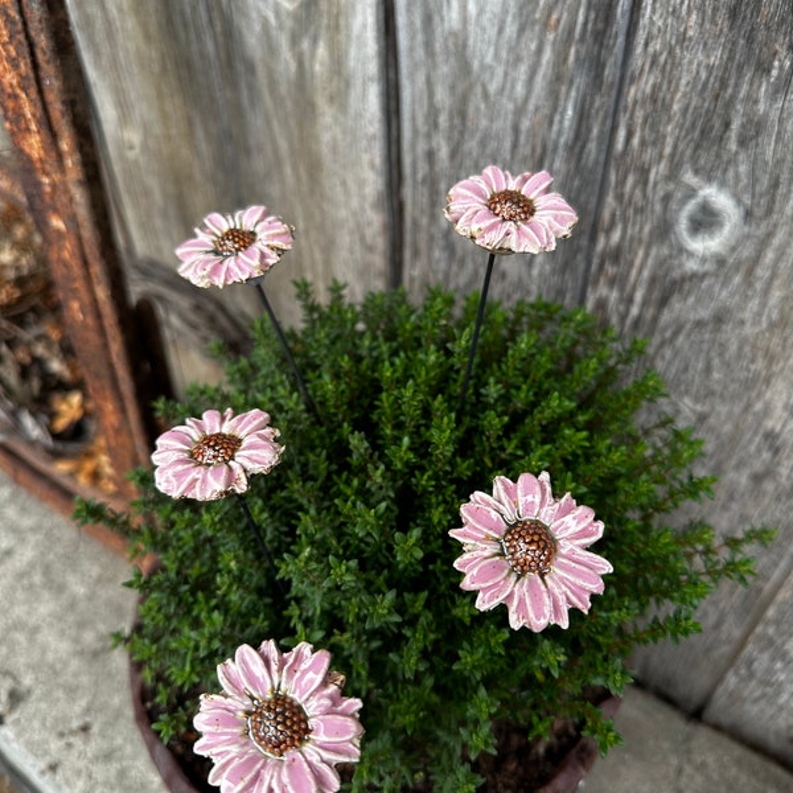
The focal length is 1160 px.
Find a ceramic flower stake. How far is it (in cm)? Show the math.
Position in the image: (506, 224)
Endpoints: (461, 406), (522, 173)
Apparent span = √((522 - 461)² + (406 - 173)²) = 241 px
True span ≈ 9.5 cm
Distance from the camera = focal length × true span / apparent span = 1160 × 9.5 / 241 = 45.7 cm
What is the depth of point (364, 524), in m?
0.471
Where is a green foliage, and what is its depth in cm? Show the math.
Position in the image: (406, 510)
Endpoints: (131, 584), (707, 479)
Apparent span = √((707 - 131)² + (584 - 479)²) = 585 px
True span ≈ 25.8 cm
Distance from the camera = focal length × true span / apparent span = 1160 × 25.8 / 585 = 51.2 cm
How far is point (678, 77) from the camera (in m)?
0.503
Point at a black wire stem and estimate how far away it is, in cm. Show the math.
Position in the image: (476, 329)
Endpoints: (459, 411), (492, 253)
Apparent span = √((492 - 459)² + (411 - 253)²) = 161 px
True span ≈ 6.6 cm
Distance from the camera = focal length × true span / apparent span = 1160 × 6.6 / 161 = 47.6 cm
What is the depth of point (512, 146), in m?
0.568
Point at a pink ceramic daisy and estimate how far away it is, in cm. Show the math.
Position in the image: (530, 551)
Endpoints: (476, 492), (584, 612)
Apparent span = √((584 - 476)² + (612 - 492)²) = 161 px
True span ≈ 6.0 cm
Distance from the camera = focal length × true span / apparent span = 1160 × 6.0 / 161 = 43.2 cm
